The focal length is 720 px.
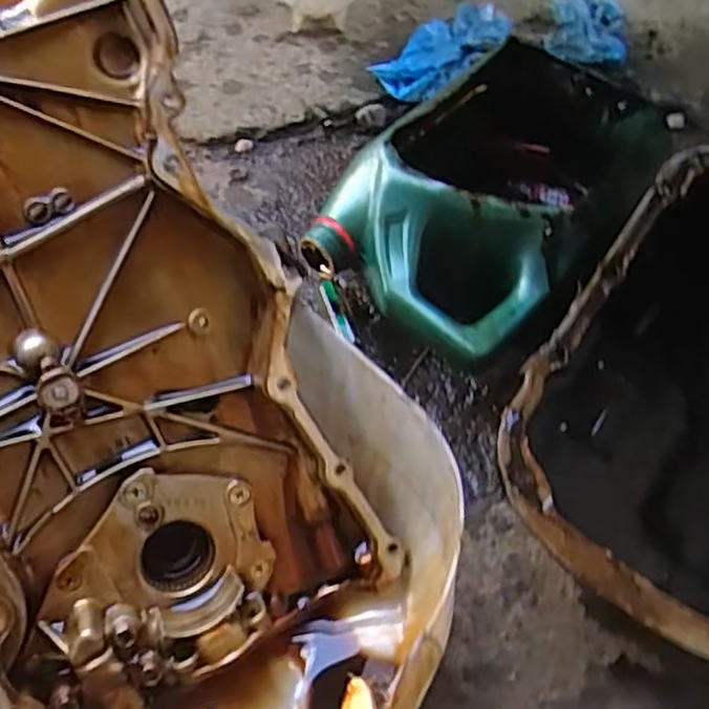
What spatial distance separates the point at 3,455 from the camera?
362 millimetres

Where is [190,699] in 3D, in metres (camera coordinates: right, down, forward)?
(-0.096, 0.201, 0.417)

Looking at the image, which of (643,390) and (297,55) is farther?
(297,55)

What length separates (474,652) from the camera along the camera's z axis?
0.466m

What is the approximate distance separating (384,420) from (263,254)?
0.357ft

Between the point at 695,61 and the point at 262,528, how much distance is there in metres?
0.674

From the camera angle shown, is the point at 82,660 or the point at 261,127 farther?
the point at 261,127

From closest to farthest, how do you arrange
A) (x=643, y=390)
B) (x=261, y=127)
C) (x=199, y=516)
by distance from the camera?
(x=199, y=516) < (x=643, y=390) < (x=261, y=127)

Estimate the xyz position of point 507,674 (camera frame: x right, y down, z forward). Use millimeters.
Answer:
(98, 205, 459)

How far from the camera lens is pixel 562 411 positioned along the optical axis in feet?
1.436

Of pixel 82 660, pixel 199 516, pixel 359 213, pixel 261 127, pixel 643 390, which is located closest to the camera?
pixel 82 660

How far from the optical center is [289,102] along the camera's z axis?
713 mm

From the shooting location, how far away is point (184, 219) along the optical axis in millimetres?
379

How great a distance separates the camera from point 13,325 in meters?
0.361

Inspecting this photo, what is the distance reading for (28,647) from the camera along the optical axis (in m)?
0.367

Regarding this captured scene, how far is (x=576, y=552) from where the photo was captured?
39.1 centimetres

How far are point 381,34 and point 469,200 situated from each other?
14.39 inches

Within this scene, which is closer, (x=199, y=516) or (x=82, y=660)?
(x=82, y=660)

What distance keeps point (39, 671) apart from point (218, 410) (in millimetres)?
162

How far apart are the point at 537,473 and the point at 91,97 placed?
0.311 metres

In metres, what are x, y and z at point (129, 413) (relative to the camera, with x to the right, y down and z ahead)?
(-0.120, 0.032, 0.384)

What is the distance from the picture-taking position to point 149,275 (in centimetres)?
38.3

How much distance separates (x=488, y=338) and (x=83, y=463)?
0.884 ft
